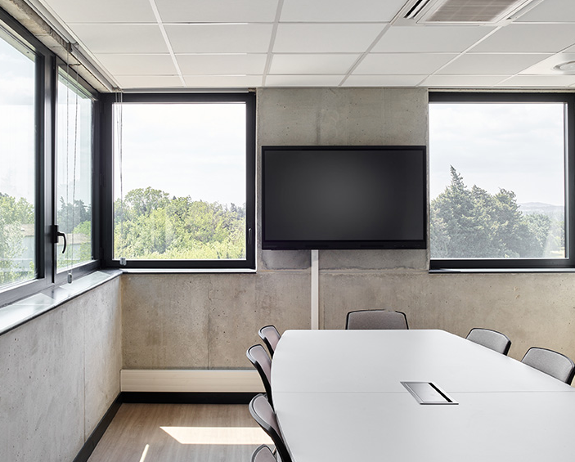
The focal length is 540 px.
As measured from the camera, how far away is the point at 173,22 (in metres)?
3.14

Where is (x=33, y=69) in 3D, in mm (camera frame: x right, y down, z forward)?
(-1678, -1067, 3476)

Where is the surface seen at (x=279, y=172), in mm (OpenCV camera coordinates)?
(-76, -540, 4882)

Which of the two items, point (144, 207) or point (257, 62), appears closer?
point (257, 62)

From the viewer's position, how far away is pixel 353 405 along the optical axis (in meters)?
2.48

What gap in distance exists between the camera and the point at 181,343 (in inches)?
198

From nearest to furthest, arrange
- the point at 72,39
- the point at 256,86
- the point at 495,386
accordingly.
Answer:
the point at 495,386
the point at 72,39
the point at 256,86

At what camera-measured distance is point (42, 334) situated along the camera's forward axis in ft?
9.67

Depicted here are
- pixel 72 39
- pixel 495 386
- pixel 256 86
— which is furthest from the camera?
pixel 256 86

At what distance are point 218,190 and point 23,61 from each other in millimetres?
2273

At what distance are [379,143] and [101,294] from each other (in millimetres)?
2776

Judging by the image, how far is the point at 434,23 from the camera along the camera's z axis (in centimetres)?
314

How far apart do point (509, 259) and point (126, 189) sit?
3778 millimetres

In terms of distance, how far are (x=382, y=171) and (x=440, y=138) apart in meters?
0.81

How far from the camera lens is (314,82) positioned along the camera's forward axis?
4.73m

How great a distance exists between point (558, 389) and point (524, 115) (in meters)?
3.36

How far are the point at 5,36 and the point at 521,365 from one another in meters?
3.53

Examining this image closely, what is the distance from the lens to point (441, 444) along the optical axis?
2.08 m

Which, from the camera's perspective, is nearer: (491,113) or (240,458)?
(240,458)

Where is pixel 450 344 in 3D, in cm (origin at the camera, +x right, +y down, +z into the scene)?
(108, 75, 369)

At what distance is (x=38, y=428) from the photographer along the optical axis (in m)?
2.90

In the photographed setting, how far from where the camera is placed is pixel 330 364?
3.19 meters

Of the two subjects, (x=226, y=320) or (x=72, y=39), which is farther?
(x=226, y=320)
